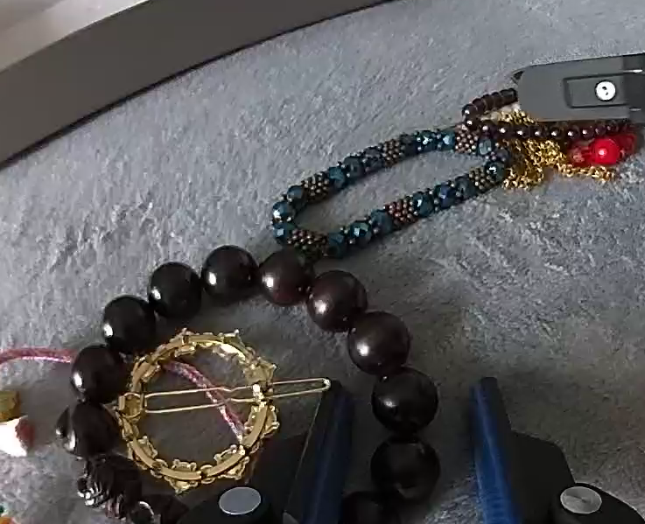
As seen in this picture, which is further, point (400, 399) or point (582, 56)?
point (582, 56)

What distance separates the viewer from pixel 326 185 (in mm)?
157

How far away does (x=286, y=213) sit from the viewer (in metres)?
0.15

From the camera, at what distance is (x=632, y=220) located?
13.8cm

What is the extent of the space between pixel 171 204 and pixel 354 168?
2.25 inches

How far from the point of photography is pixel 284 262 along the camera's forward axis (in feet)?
0.43

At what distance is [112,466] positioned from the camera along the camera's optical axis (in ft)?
0.34

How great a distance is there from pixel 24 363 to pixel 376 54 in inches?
6.73

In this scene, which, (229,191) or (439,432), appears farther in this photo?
(229,191)

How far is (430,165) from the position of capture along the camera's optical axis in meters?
0.16

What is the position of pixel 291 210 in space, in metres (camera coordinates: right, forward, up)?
(-0.009, 0.151, 0.014)

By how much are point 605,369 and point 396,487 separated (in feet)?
0.18

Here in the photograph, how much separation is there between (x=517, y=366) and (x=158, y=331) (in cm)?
8.8

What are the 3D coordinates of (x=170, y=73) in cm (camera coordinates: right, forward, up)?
(-6.5, 20.7, 7.6)

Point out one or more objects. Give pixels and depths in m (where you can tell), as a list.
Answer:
- blue beaded bracelet [388,199]
- empty grey tray [186,16]: 0.192 m
- gold round hair clip [199,422]: 0.115 m
- dark wooden bead bracelet [326,304]

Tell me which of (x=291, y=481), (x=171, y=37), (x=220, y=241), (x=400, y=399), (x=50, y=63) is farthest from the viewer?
(x=171, y=37)

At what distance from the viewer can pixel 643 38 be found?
0.21m

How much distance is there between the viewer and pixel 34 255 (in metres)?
0.16
